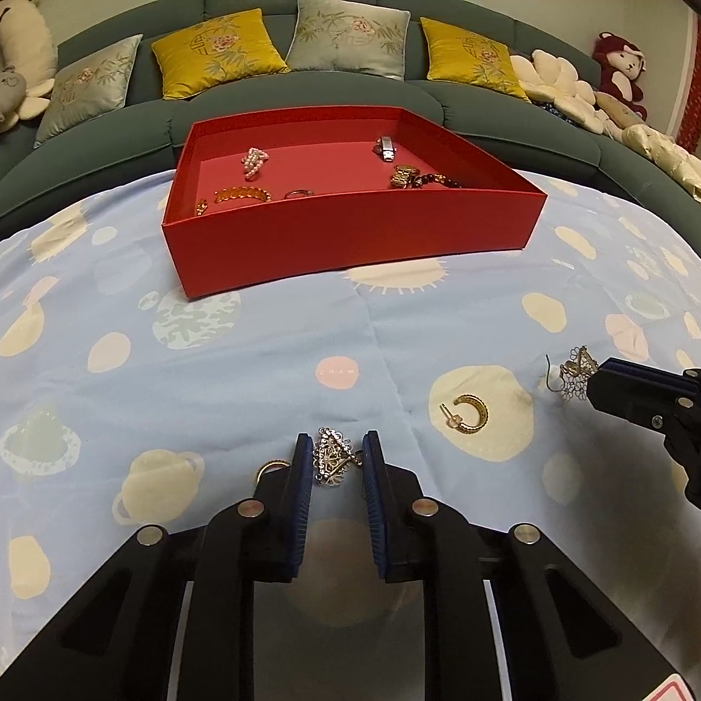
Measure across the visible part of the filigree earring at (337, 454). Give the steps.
Real size ≈ 2.2 cm
Edge pixels: (337, 431), (337, 486)
Size in pixels = 486 - 431 = 55 px
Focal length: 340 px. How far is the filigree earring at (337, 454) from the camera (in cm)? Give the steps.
Distance = focal length · real size / size in pixels = 340 · 2.2 / 55 = 13.6 cm
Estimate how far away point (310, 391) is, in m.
0.144
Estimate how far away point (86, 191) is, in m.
0.600
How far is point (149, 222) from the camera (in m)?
0.225
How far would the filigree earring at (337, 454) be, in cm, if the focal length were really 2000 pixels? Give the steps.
Distance = focal length · real size / size in pixels = 2000 · 2.2 / 55 = 80.0 cm
